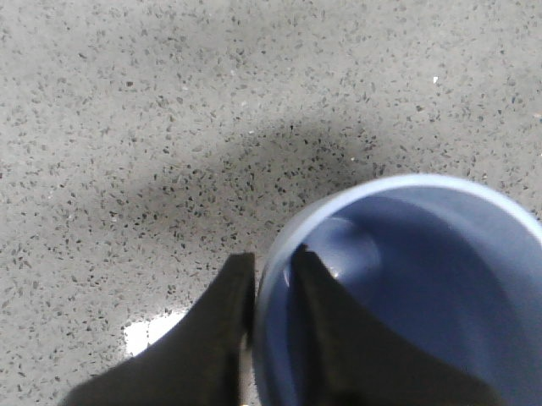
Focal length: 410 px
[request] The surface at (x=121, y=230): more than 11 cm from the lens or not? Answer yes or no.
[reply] Yes.
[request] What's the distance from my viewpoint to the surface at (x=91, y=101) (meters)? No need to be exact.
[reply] Roughly 0.20 m from the viewpoint.
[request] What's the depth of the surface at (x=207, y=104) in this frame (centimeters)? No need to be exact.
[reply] Its depth is about 20 cm.
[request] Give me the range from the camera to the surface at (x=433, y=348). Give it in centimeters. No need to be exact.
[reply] 15 cm.
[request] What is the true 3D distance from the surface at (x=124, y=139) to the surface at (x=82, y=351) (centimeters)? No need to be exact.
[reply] That's roughly 10 cm.
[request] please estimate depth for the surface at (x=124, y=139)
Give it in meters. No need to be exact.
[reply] 0.20 m or so.
